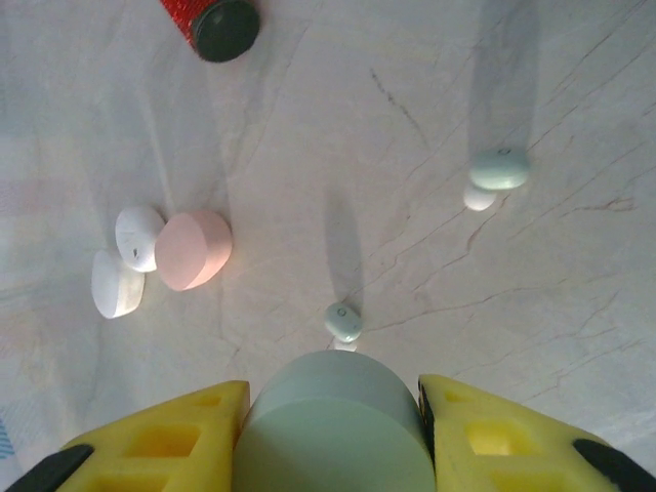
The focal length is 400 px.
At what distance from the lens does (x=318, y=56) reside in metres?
0.20

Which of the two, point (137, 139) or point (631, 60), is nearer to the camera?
point (631, 60)

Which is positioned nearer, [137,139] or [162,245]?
[162,245]

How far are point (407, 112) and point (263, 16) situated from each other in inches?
3.88

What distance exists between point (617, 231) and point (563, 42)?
6.9 cm

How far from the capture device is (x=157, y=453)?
0.07m

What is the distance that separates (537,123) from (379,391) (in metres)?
0.12

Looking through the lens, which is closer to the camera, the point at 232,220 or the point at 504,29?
the point at 504,29

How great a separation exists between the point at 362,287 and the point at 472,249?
5.9 centimetres

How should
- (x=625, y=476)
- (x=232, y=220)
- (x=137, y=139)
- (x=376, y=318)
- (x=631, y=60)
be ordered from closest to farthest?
1. (x=625, y=476)
2. (x=631, y=60)
3. (x=376, y=318)
4. (x=232, y=220)
5. (x=137, y=139)

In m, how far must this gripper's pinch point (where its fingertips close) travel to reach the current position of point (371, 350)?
0.12

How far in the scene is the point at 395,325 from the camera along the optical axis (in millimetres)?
199

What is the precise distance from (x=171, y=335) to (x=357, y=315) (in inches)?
6.97

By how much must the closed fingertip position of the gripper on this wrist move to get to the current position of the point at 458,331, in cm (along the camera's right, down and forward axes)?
(6.0, 0.3, 8.8)

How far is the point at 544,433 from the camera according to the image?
0.212 feet

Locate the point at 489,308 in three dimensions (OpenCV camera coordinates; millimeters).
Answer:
(71, 26, 171)

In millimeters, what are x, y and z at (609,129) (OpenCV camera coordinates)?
(98, -40, 137)

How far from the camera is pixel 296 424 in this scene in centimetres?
7.2

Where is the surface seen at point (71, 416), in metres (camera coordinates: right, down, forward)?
(-0.302, 0.203, 0.478)

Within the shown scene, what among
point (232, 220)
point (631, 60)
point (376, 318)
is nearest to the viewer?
point (631, 60)

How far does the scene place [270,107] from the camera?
21.9cm

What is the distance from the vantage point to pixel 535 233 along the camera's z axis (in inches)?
6.13

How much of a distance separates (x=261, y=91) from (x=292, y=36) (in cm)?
3.3

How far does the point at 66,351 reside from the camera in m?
0.45

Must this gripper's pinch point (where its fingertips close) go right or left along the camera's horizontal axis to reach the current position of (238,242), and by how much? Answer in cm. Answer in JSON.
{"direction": "left", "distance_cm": 5.5}

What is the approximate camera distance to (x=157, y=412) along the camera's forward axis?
0.07m

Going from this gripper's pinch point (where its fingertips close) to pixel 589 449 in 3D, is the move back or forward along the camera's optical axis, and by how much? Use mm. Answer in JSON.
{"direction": "back", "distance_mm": 33}
